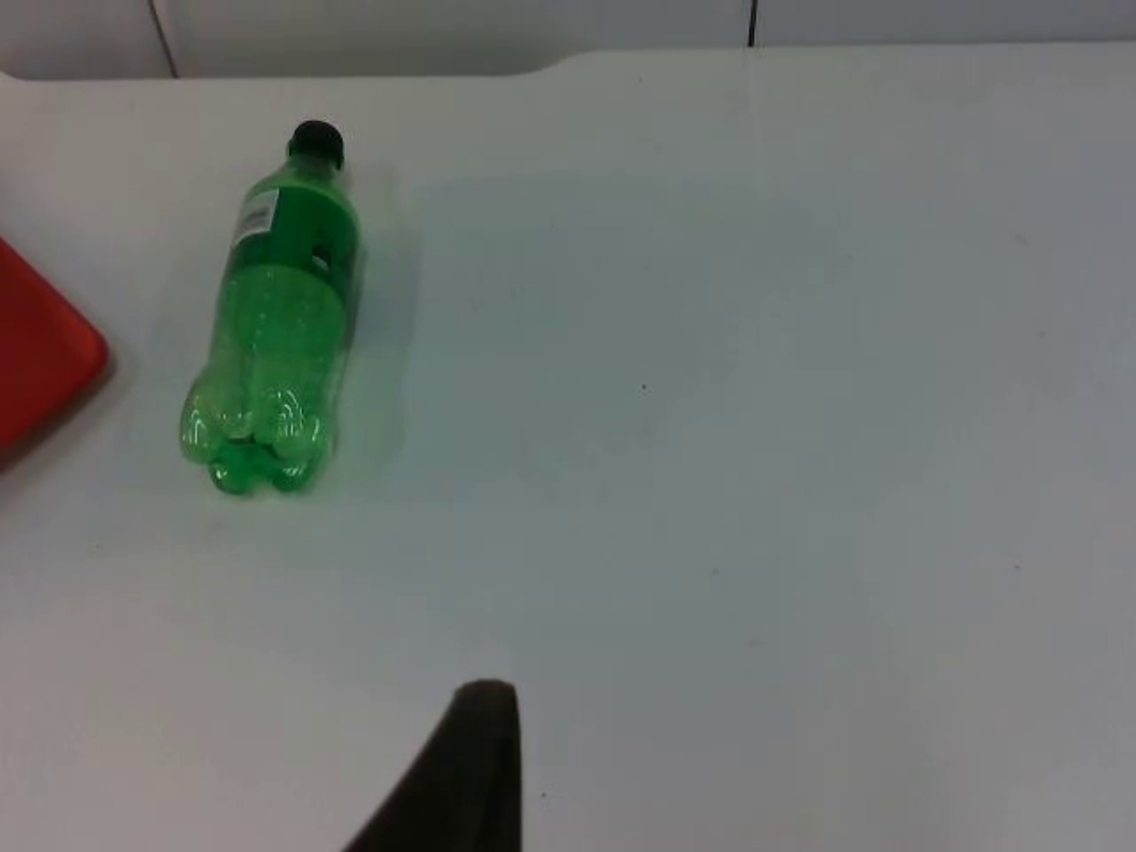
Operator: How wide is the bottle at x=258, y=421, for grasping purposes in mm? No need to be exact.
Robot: 61 millimetres
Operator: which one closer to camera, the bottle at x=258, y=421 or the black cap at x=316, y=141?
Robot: the bottle
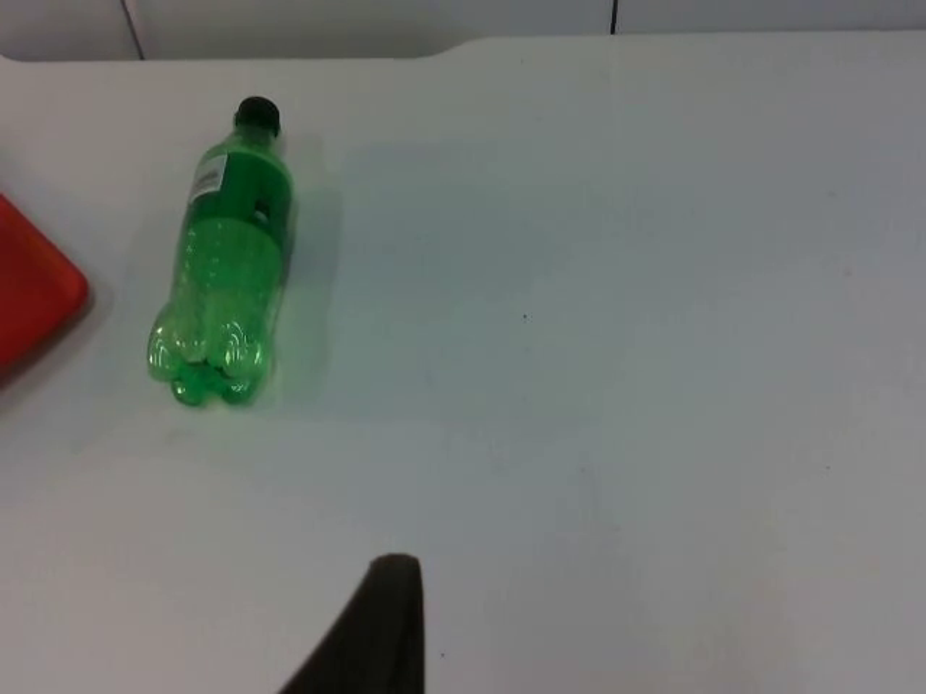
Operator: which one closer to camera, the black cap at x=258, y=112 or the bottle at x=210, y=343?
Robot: the bottle
